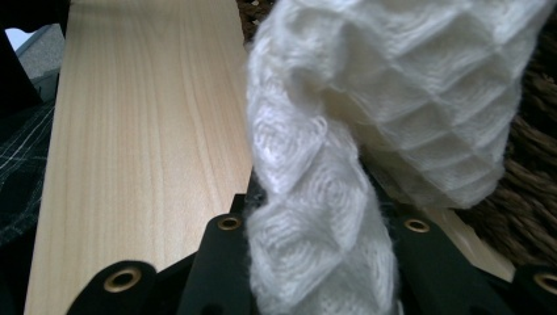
camera-to-cloth at 368,99 distance (centimetres) = 6.7
the spot at pixel 160,19 camera depth (centimetres) = 20.6
the spot at pixel 175,109 vs the spot at pixel 486,251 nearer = spot at pixel 486,251
nearer item, the spot at pixel 227,145 vs the spot at pixel 205,59 = spot at pixel 227,145
